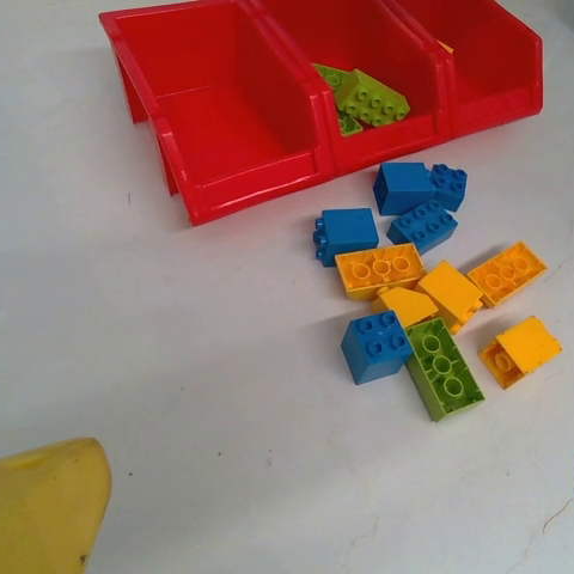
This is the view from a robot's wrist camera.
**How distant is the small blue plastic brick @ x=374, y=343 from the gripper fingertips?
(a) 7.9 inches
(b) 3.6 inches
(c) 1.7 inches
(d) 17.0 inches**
a

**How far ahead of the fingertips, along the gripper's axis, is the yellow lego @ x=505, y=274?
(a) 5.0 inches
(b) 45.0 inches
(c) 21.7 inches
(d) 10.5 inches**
d

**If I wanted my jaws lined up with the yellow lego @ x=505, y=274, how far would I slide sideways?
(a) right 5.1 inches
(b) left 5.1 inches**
a

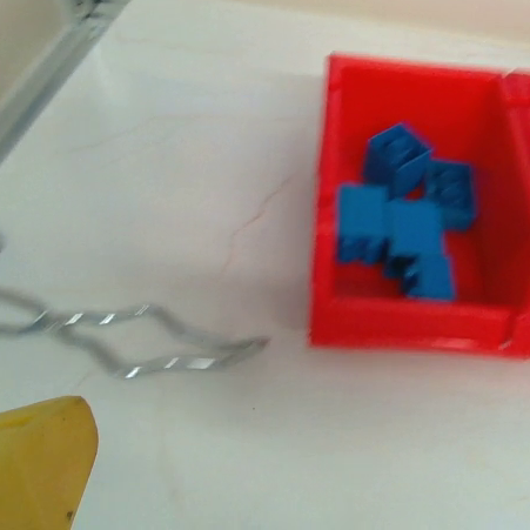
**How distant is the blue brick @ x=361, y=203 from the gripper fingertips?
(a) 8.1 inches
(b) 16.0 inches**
a

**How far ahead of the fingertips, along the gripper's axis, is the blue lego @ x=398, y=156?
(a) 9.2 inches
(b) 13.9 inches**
a

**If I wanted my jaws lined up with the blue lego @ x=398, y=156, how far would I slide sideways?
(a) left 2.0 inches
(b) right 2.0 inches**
b

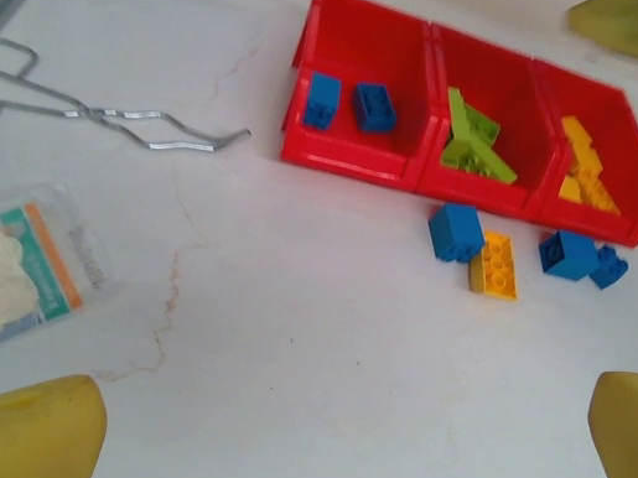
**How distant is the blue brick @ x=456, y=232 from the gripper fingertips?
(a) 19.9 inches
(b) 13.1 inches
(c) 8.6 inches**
b

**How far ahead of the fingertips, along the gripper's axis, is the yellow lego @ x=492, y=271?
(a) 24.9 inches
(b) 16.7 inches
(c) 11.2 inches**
c

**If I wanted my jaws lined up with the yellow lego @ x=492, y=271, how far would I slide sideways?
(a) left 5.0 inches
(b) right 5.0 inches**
b

